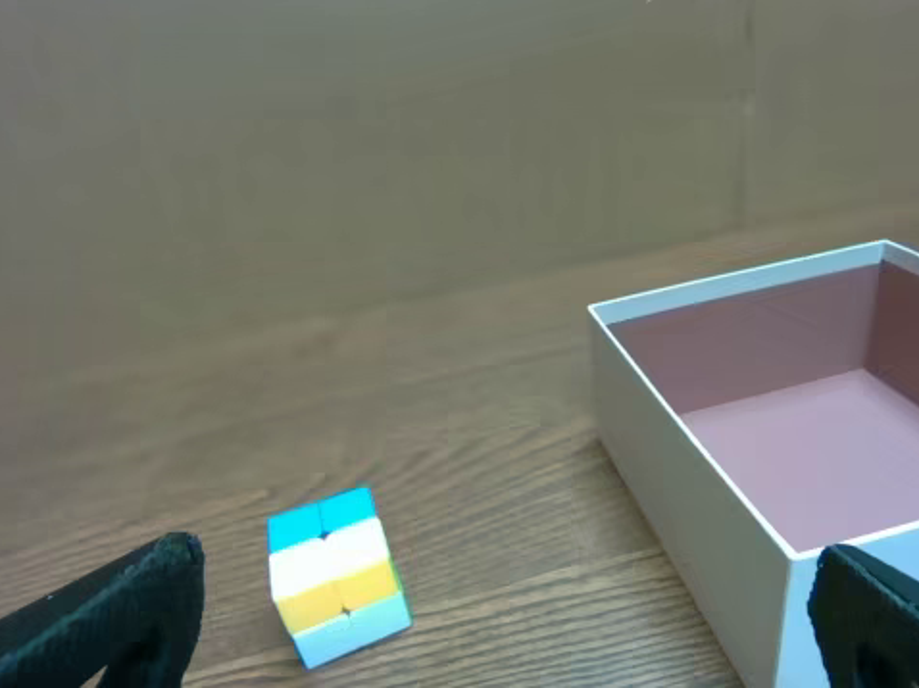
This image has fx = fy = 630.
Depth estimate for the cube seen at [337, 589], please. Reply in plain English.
The range from the camera to the cube seen at [337, 589] is 26.0 centimetres.
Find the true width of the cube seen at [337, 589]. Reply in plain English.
The cube seen at [337, 589] has a width of 4.8 centimetres.
